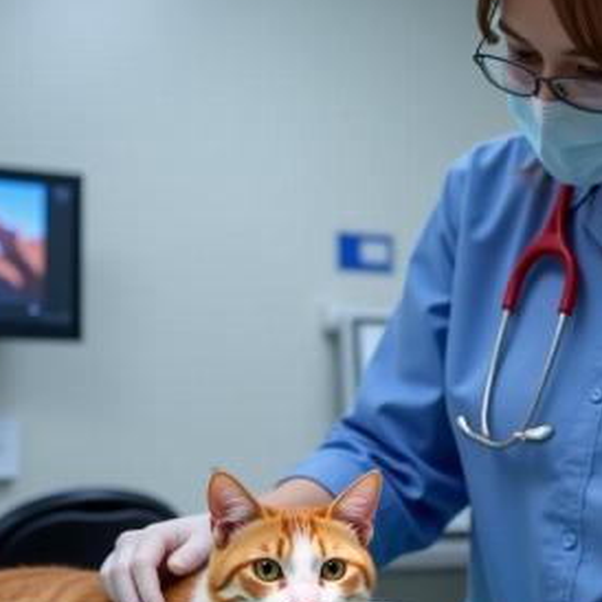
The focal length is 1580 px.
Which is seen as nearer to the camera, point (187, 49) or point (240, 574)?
point (240, 574)

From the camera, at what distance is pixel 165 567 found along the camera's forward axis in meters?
1.39

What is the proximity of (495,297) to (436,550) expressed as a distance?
2264 millimetres

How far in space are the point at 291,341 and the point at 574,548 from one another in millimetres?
2934

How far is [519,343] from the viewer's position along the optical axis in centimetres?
146

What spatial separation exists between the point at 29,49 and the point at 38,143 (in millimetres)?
243

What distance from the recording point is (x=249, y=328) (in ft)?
13.8

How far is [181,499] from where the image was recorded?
4.08m

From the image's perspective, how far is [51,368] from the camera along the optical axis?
3.94 m

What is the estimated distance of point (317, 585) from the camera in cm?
123

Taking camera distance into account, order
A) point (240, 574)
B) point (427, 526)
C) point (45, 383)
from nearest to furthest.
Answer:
1. point (240, 574)
2. point (427, 526)
3. point (45, 383)

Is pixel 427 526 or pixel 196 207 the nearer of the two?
pixel 427 526

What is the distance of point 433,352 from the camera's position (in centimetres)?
155

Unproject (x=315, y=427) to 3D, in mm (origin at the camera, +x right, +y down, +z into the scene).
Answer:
(38, 342, 4295)

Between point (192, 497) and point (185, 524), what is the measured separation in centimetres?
271

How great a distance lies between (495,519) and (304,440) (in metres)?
2.84

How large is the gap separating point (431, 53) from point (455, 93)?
0.13 meters

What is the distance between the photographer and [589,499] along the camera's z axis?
1341 mm

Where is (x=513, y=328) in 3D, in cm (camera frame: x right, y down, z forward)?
(19, 3, 147)

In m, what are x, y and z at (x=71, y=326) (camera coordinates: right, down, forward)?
(-0.55, 0.06, 3.75)

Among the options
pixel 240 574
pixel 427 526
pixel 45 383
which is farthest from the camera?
pixel 45 383

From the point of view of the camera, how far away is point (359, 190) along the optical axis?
14.5 ft

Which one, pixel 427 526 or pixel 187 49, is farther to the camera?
pixel 187 49
